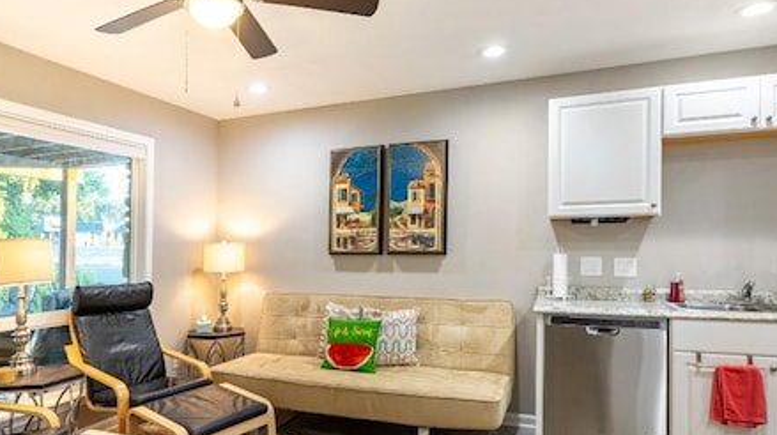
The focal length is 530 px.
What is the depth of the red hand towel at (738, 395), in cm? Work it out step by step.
Edge pixels: (738, 363), (738, 427)
True size: about 33.0 cm
Apparent size = 427 - 363 = 64 px
Depth = focal length * true size / apparent size = 530 * 33.0 / 64 = 273.3 cm
